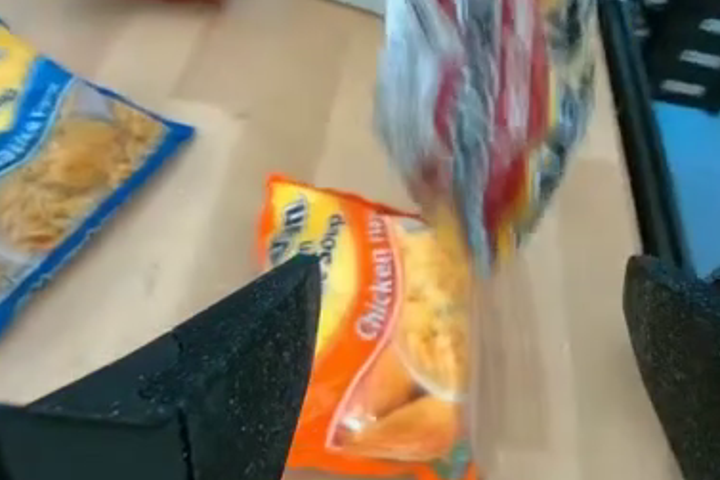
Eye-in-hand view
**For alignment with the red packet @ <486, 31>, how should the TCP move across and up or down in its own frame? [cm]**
right: 0.6 centimeters, up: 3.7 centimeters

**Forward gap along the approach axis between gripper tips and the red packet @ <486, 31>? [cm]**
around 4.4 centimeters

